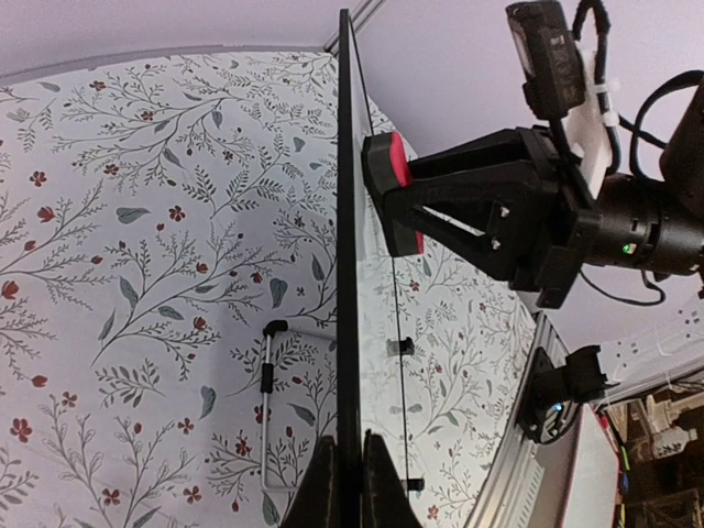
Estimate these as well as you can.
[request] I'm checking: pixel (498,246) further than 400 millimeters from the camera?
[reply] no
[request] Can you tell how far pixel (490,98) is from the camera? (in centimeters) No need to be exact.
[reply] 62 centimeters
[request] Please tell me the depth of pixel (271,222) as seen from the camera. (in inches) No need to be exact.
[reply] 16 inches
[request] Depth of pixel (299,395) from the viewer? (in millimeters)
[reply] 325 millimeters
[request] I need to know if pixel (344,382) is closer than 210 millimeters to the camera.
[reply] yes
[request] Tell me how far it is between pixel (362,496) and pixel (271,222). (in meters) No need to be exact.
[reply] 0.35 meters
